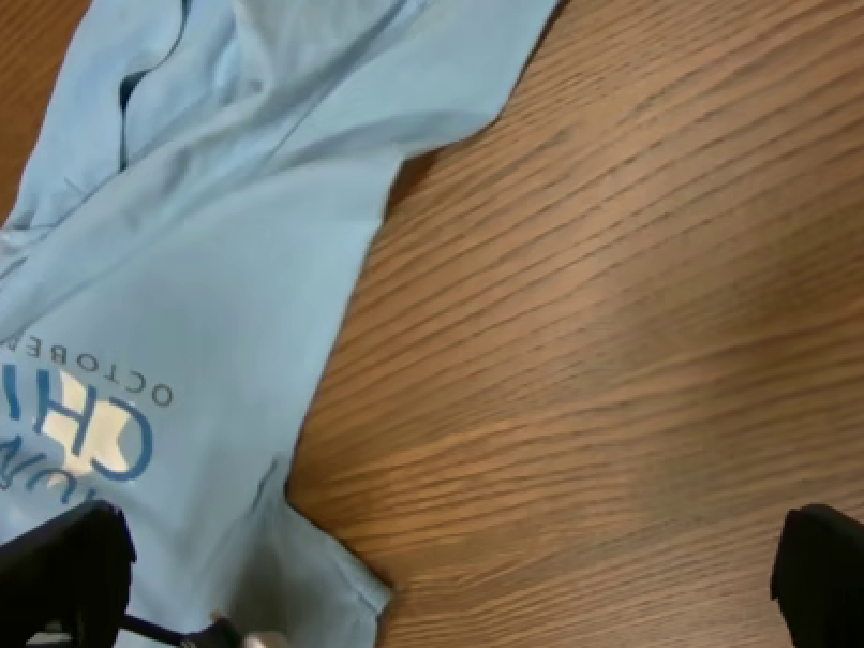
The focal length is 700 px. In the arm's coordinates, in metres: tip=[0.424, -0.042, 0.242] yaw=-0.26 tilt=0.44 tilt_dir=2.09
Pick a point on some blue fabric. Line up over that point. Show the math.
Blue fabric: pixel (56, 370)
Going straight down, the gripper lands at: (621, 300)
Offset right in the image ≈ -0.361 m
Offset up in the image ≈ -0.066 m
Image right, in the arm's axes = (cos(yaw), sin(yaw)) = (cos(-0.26), sin(-0.26)) = (0.966, -0.257)
Image up, in the arm's axes = (-sin(yaw), cos(yaw)) = (0.257, 0.966)
Move = offset right * image right + offset up * image up = -0.361 * (0.966, -0.257) + (-0.066) * (0.257, 0.966) = (-0.366, 0.029) m
Target = tip + move = (0.424, -0.042) + (-0.366, 0.029) = (0.058, -0.013) m
Distance to move = sqrt((-0.366)^2 + 0.029^2) = 0.367 m
Lined up before the move (within 0.02 m)? 0.367 >= 0.02, so no
